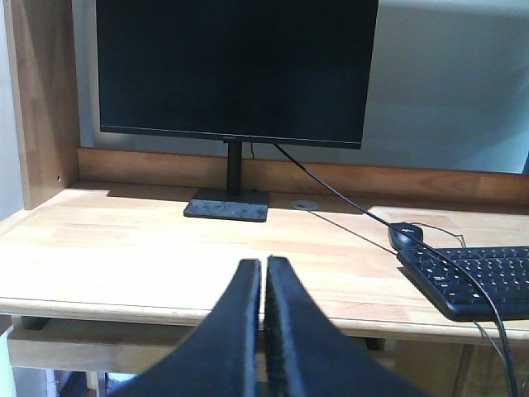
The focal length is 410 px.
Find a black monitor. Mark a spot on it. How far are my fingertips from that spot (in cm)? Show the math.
Where the fingertips would meet: pixel (266, 287), depth ≈ 12.0 cm
Black monitor: pixel (235, 67), depth ≈ 80.6 cm
Ahead = object depth - fingertip depth = 80.6 - 12.0 = 68.6 cm
Right of the fingertips ≈ -5.9 cm
Down from the fingertips ≈ -26.2 cm
Distance = √(ahead² + right² + down²) = √(68.6² + (-5.9)² + (-26.2)²) = 73.7 cm
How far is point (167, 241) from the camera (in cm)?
71.4
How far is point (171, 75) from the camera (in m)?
0.81
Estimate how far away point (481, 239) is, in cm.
81.6
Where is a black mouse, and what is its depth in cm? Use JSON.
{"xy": [403, 238], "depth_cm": 74.1}
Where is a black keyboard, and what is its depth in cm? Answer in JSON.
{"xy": [511, 279], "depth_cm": 60.1}
